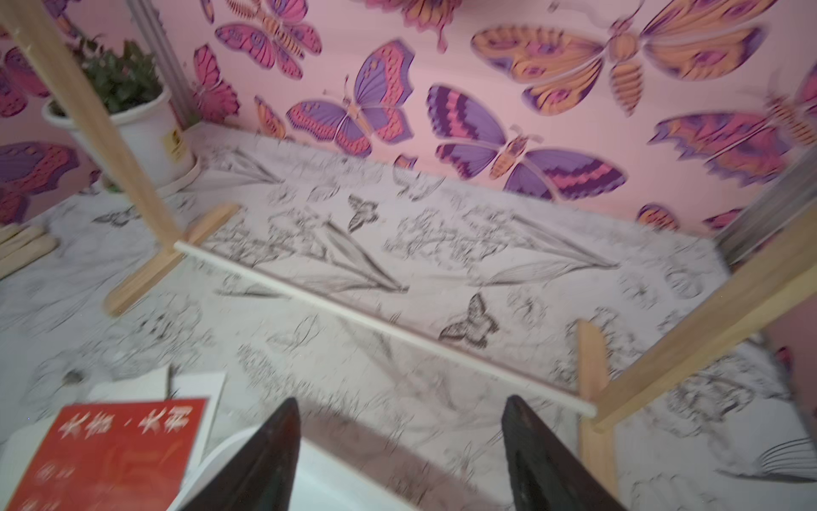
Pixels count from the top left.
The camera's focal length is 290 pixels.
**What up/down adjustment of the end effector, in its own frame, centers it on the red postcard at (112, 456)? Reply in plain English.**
The gripper's vertical error to the red postcard at (112, 456), expressed in its own frame, is 20.4cm down.

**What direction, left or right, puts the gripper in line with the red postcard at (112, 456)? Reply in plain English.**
The red postcard at (112, 456) is positioned to the gripper's left.

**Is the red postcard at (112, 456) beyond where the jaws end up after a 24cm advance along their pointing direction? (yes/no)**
no

